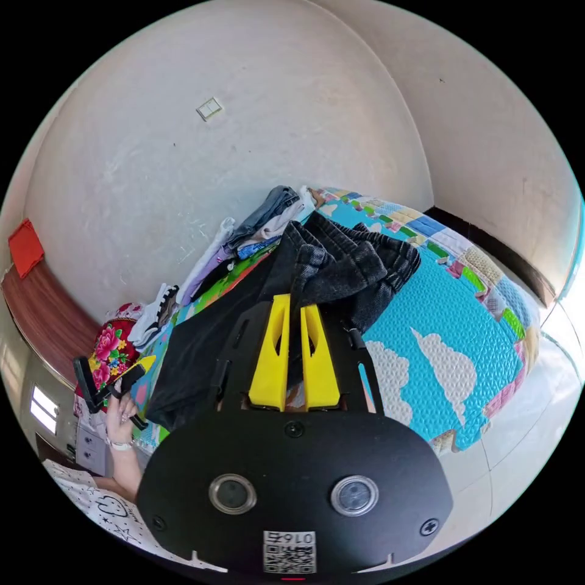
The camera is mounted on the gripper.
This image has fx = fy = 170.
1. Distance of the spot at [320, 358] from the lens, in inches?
2.9 inches.
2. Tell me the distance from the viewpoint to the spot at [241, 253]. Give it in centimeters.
61.9 centimeters.
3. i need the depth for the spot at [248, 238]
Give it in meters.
0.587 meters.
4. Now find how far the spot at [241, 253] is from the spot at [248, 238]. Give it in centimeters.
6.7 centimeters.
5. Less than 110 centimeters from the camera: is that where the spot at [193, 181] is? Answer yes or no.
Yes.
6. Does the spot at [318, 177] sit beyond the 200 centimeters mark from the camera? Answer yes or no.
No.
